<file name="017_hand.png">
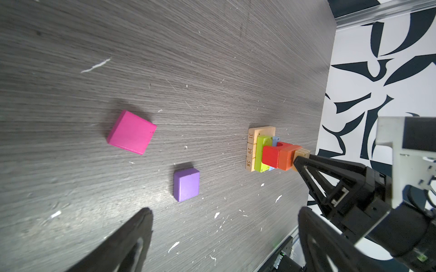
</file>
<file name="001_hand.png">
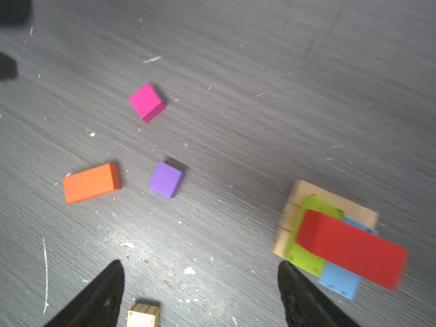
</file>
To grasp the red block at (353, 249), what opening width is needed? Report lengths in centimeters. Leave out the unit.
2.8
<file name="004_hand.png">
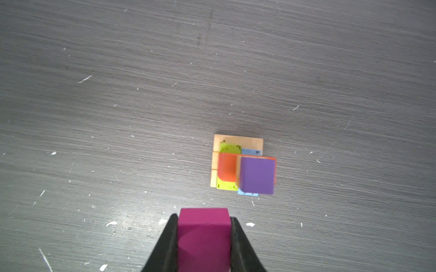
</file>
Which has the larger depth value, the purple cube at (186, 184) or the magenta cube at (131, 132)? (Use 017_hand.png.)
purple cube
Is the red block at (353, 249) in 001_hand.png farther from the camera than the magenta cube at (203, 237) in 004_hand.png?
Yes.
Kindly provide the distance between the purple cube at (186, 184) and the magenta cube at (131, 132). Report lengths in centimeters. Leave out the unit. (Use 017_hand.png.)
8.5
